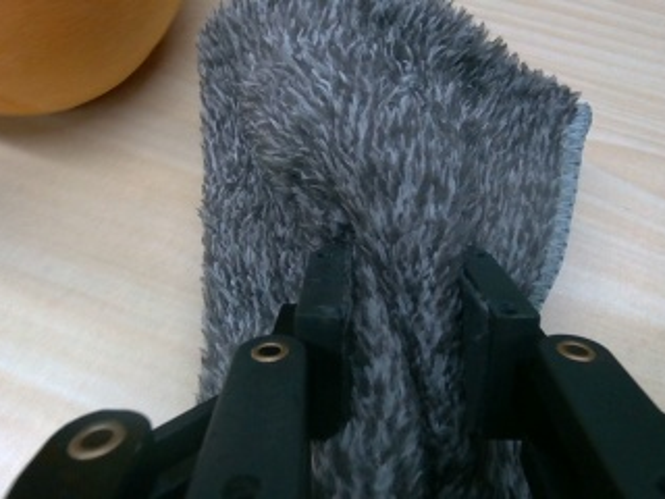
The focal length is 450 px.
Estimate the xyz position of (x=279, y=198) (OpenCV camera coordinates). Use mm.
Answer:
(-15, -14, 128)

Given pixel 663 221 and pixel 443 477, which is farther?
pixel 663 221

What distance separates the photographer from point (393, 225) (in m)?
0.105

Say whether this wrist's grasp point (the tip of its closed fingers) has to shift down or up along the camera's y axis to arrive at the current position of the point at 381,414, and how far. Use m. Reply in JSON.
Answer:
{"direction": "down", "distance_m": 0.024}

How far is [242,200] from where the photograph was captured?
132mm

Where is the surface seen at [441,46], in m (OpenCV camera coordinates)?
(0.040, -0.075, 0.164)

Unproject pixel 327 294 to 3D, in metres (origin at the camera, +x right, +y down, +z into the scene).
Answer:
(-0.001, 0.008, 0.082)

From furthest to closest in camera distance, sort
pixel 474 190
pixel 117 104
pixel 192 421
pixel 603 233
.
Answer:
1. pixel 117 104
2. pixel 603 233
3. pixel 474 190
4. pixel 192 421

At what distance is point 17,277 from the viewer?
0.148 meters

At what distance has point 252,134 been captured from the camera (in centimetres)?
13.8

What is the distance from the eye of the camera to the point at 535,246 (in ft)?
0.384

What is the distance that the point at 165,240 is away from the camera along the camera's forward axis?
15.3 centimetres

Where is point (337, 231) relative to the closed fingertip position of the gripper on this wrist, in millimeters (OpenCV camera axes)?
(-14, -11, 1)

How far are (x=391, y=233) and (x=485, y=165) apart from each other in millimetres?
53

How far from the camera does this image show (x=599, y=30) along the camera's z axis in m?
0.196

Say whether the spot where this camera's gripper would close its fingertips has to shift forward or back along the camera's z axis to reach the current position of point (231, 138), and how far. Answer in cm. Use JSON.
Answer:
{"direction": "forward", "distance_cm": 3.6}

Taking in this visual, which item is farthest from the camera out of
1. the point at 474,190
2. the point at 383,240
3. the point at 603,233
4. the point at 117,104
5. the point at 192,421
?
the point at 117,104

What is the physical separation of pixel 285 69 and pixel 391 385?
0.110 meters

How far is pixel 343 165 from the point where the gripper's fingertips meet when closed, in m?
0.031

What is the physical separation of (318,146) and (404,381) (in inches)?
2.64

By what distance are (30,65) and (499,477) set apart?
157 millimetres

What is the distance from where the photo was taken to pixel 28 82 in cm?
13.6

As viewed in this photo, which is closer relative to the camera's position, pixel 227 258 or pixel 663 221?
pixel 227 258

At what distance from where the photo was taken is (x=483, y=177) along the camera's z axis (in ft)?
0.436

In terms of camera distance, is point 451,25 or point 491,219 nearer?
point 491,219

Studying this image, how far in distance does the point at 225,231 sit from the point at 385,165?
4.7 cm

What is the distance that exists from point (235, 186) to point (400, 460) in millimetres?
89
